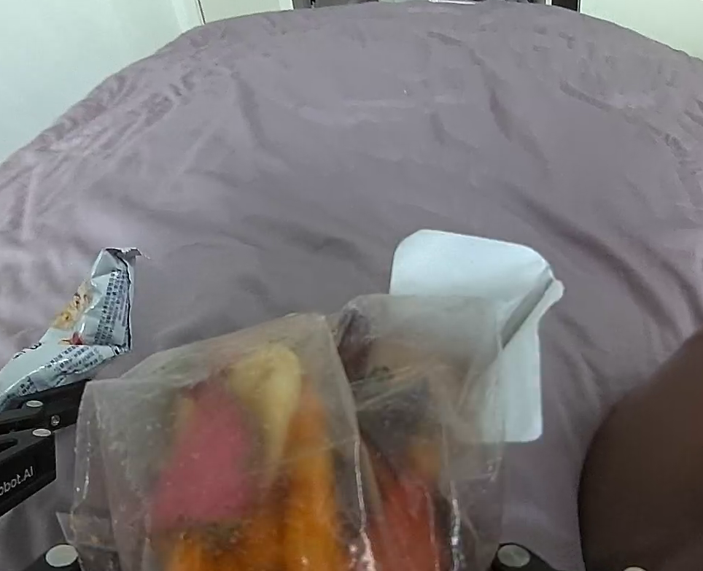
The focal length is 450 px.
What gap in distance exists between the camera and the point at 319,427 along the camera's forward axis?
0.069 meters

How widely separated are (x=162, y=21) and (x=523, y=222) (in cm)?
197.8

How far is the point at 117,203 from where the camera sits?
12.72 inches

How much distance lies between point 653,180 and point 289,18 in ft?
2.393

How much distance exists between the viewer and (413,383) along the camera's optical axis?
80 mm

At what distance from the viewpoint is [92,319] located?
173 mm

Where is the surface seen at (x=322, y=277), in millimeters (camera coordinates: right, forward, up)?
(-16, 246, 4)

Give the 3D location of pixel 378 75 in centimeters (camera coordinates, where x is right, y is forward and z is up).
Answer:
(3.7, 46.7, 23.6)

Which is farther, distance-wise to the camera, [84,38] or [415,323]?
[84,38]

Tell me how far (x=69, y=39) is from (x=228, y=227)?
144.8 cm

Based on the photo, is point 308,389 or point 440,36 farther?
point 440,36

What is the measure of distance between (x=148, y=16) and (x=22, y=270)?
1781mm

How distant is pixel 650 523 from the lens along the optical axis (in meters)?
0.124

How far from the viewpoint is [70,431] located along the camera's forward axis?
16.0 cm

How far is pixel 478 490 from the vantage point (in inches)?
2.89

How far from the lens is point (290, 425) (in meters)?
0.069

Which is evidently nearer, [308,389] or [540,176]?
[308,389]
